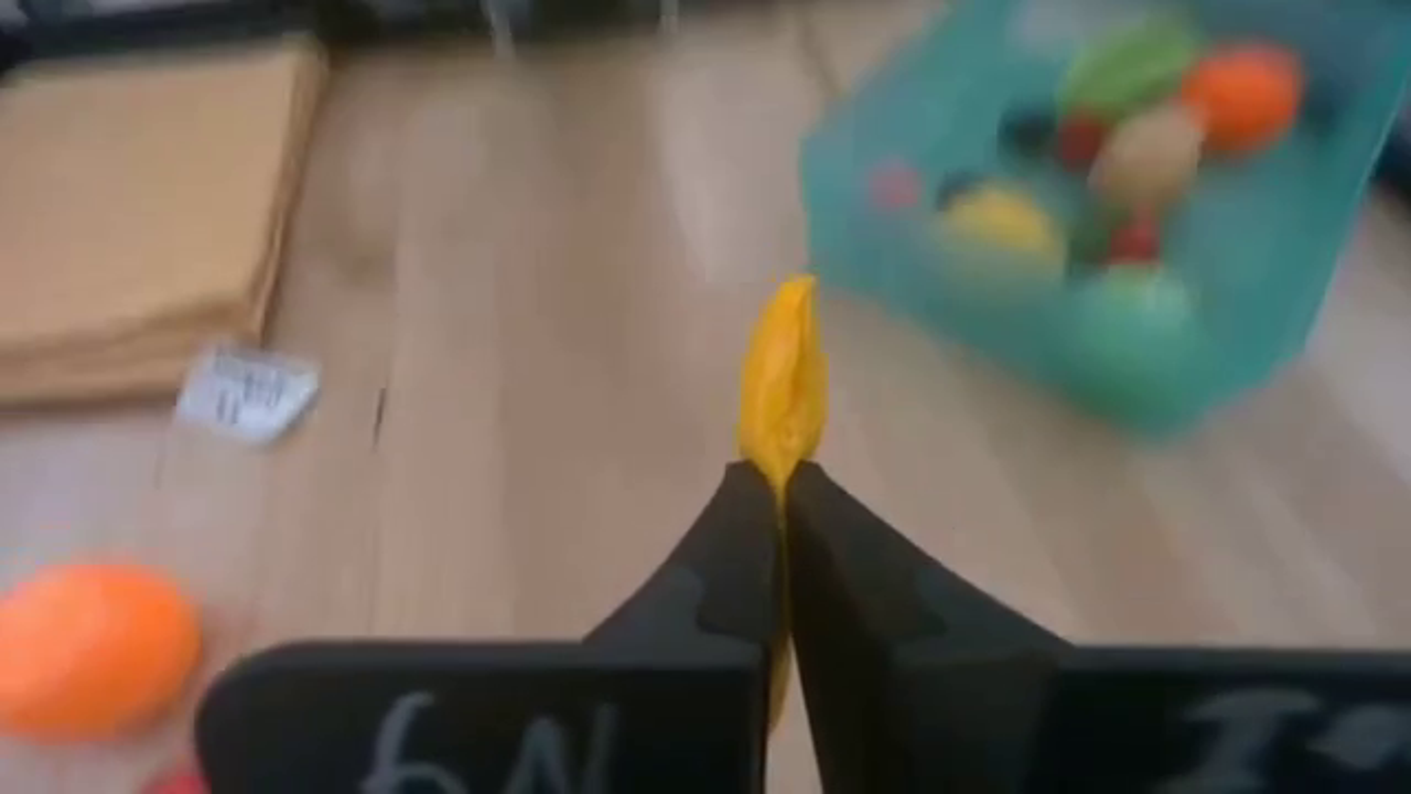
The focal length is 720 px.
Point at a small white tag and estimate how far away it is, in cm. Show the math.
Position in the image: (252, 387)
Edges: (191, 375), (302, 410)
Span in the image = √((302 − 191)² + (410 − 375)²) = 116 px
Actual span ≈ 4.9 cm
Depth = focal length × actual span / span in the image = 720 × 4.9 / 116 = 30.4 cm
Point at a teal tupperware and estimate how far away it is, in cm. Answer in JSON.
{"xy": [1149, 371], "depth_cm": 25.3}
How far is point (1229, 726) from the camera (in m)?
0.034
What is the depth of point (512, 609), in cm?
25.0
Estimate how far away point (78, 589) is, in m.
0.213
